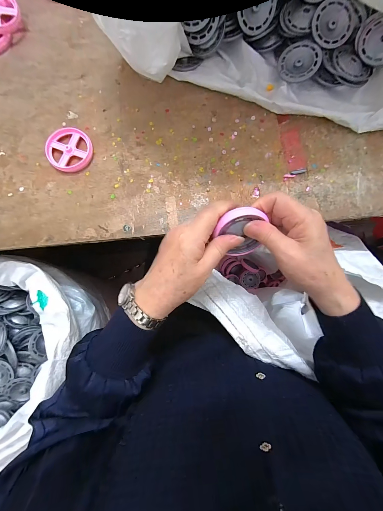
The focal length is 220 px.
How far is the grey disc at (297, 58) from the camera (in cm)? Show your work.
Edge pixels: (277, 61), (321, 61)
Physical span: about 6.5 cm
Span in pixels = 321 - 277 = 44 px
Distance from the camera = focal length * physical span / span in pixels = 220 * 6.5 / 44 = 32.5 cm
